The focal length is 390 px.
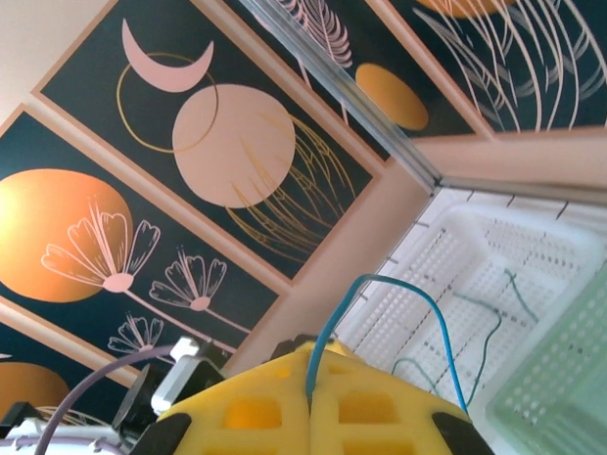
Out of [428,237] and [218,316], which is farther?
[218,316]

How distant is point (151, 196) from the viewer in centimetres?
76.7

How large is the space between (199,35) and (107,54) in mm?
171

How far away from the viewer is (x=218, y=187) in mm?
807

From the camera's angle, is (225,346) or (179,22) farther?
(225,346)

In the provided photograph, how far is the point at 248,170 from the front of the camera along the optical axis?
819 mm

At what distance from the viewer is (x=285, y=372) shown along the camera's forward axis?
0.079 metres

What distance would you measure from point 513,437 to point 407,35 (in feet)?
1.744

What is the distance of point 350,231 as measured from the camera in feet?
2.990

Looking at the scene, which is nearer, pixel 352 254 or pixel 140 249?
pixel 140 249

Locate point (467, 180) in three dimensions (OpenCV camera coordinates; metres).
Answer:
(0.348, -0.100, 0.819)

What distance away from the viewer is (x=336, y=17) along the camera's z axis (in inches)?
25.91

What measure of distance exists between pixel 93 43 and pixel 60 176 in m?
0.249

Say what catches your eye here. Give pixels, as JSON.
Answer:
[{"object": "teal cable", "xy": [496, 328]}]

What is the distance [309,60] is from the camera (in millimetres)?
799

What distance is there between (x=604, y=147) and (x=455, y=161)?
32.6 cm

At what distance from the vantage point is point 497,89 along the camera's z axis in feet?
1.778

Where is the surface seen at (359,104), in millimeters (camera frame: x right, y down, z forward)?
(122, -268, 842)
